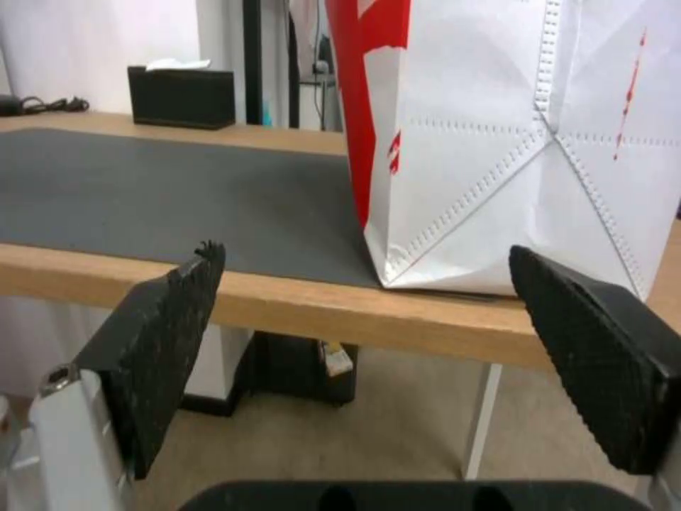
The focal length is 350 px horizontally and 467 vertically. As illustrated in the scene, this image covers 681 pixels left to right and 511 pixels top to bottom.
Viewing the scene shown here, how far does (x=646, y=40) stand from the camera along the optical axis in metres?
0.226

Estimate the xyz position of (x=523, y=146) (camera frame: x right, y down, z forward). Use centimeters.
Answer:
(13.2, -6.0, 25.0)

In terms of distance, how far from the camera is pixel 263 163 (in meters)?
0.584

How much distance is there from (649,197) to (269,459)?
109.8 cm

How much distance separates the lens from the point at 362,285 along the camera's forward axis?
298 mm

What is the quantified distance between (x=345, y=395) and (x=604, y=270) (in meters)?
1.059

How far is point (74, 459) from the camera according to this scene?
62 millimetres

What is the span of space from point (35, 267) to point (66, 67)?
861 millimetres

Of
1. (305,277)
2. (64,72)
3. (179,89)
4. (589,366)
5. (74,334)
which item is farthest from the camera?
(74,334)

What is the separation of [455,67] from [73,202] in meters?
0.439

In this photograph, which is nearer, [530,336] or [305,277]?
[530,336]

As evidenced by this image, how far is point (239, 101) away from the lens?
1136mm

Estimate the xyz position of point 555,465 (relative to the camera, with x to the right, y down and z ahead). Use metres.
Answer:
(0.696, 0.513, 1.122)

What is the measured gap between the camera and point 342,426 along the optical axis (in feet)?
3.980

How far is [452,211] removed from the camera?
269 mm

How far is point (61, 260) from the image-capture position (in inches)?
12.22

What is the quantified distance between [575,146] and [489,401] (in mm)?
860

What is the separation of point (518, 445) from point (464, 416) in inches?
7.39

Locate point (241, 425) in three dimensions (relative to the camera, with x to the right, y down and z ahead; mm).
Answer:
(-351, 440, 1194)

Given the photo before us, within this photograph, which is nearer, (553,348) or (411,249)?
(553,348)

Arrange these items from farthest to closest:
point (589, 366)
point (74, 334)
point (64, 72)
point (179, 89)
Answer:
point (74, 334), point (64, 72), point (179, 89), point (589, 366)

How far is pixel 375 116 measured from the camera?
266mm

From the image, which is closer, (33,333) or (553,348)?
(553,348)
